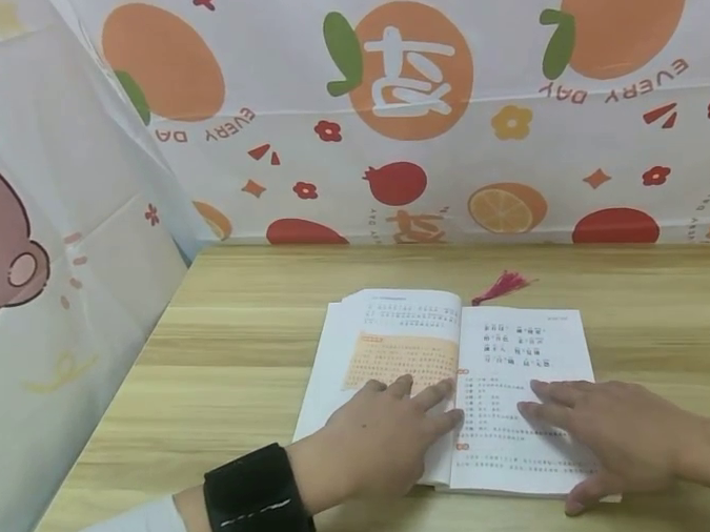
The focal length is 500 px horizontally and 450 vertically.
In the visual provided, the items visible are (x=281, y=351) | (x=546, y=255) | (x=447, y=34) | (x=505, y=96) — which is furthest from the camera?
(x=546, y=255)

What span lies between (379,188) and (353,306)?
0.161 metres

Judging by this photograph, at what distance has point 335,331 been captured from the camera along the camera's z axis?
561mm

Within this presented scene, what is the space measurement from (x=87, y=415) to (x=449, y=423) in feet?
1.244

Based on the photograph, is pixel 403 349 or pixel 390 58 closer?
pixel 390 58

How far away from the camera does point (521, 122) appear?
50.2 cm

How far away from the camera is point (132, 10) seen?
0.461 m

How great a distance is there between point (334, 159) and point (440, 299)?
0.215m

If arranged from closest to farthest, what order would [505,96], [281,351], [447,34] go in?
[447,34] < [505,96] < [281,351]

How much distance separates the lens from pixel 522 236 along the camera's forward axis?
25.70 inches

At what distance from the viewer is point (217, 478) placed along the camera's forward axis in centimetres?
33.0

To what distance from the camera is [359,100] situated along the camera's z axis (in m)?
0.500

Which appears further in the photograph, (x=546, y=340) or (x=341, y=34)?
(x=546, y=340)

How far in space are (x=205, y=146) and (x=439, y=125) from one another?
0.872 feet

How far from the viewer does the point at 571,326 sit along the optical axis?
53.4cm

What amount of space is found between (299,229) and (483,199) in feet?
0.830

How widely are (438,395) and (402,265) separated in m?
0.257

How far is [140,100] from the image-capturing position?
534mm

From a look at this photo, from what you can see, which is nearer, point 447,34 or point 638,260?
point 447,34

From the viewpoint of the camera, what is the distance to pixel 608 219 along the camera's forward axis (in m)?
0.607

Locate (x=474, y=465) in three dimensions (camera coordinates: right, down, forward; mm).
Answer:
(106, 194, 438)

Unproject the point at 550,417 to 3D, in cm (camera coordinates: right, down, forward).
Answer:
(16.9, 14.5, 42.2)

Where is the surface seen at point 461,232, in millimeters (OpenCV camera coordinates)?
(143, -50, 654)
